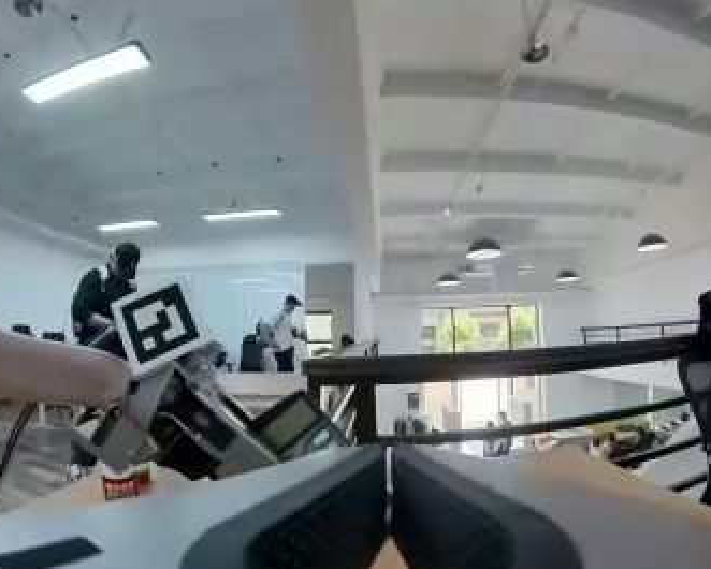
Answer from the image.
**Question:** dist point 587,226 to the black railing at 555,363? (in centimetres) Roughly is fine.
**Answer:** Roughly 687 cm.

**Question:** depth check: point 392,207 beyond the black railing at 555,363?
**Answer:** yes

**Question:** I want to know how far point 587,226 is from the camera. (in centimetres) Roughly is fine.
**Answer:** Estimated at 594 cm.

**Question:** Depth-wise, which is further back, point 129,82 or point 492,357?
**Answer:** Farther: point 129,82

